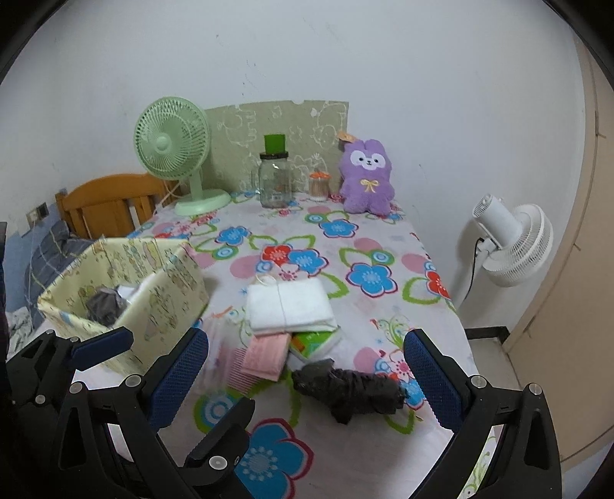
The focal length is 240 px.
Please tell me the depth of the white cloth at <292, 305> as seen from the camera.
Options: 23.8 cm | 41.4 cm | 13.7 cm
23.8 cm
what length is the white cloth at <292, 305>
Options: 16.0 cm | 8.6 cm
8.6 cm
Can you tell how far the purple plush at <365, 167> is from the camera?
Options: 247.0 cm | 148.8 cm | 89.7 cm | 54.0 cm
54.0 cm
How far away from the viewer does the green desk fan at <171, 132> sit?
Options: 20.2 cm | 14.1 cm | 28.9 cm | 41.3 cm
41.3 cm
